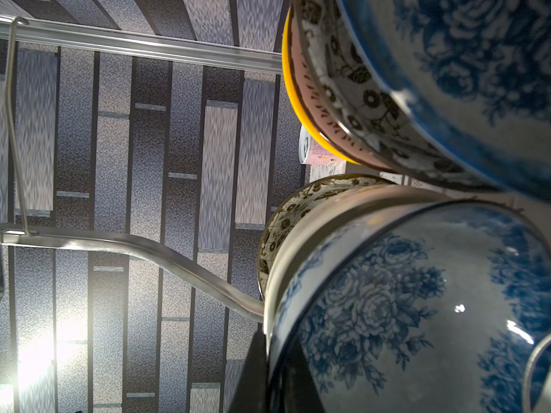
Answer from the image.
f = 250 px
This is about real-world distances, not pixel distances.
**How far from the spot at pixel <68, 389> is the spot at pixel <206, 285>?**
About 0.756 metres

**Out of the spot at pixel <167, 179> and the spot at pixel <407, 351>, which is closer in?**
The spot at pixel <407, 351>

**What's the camera depth reading for the spot at pixel <68, 389>?**
About 0.659 metres

